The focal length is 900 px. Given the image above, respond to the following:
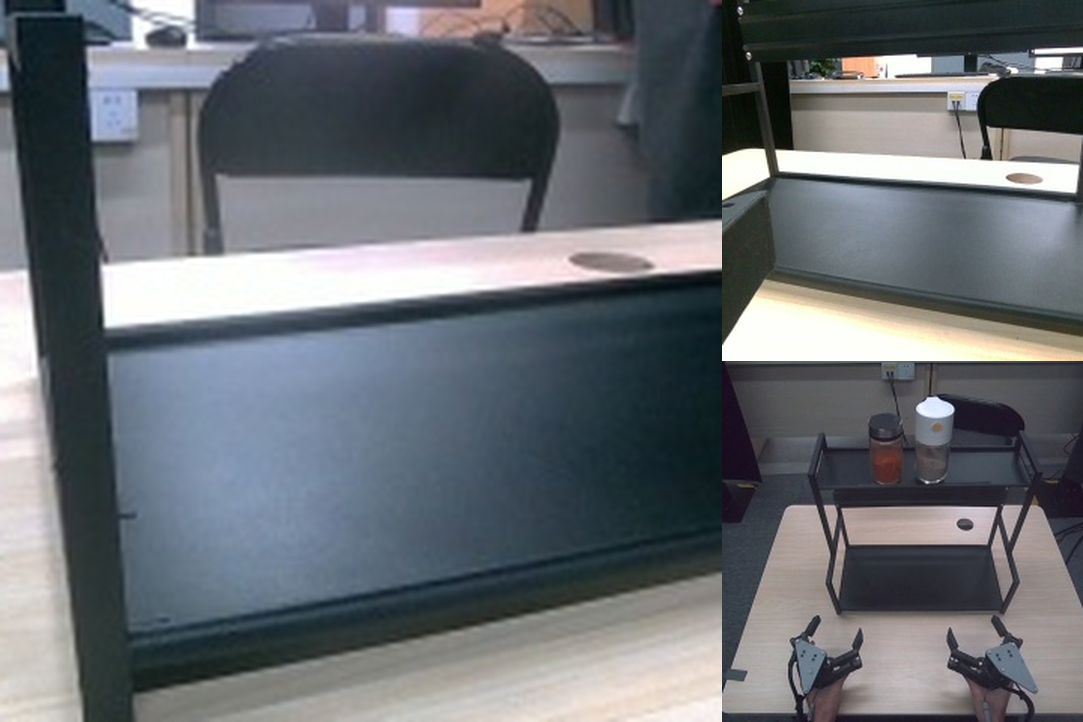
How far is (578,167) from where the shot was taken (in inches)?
77.28

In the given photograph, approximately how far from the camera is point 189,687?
20.1cm

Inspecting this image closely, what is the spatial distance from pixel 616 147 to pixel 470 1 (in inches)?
17.97

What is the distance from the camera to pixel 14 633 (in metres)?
0.217

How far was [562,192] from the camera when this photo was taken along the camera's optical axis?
1968 millimetres

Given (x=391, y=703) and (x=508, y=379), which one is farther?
(x=508, y=379)

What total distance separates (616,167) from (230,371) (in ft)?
5.913

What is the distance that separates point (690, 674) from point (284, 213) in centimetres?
154.7

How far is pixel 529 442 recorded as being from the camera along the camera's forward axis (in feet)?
0.977

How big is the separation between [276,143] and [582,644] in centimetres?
104.8

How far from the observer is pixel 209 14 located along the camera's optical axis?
188.5 cm

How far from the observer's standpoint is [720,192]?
60.79 inches

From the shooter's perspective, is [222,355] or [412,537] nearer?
[412,537]

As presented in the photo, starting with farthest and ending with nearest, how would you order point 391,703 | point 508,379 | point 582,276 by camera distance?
point 582,276 → point 508,379 → point 391,703

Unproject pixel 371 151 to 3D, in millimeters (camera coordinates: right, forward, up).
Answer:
(12, 1193, 279)

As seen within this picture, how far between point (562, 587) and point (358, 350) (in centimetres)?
16.6

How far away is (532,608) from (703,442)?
0.108 meters

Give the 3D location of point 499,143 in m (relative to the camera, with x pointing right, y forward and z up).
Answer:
(0.181, 1.198, 0.288)

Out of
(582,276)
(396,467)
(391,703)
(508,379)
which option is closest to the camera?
(391,703)

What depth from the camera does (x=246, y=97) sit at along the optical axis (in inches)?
45.81

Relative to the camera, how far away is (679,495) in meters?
0.269

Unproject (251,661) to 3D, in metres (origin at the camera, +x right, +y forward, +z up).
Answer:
(-0.025, 0.207, -0.068)

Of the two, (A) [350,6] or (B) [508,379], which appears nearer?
(B) [508,379]
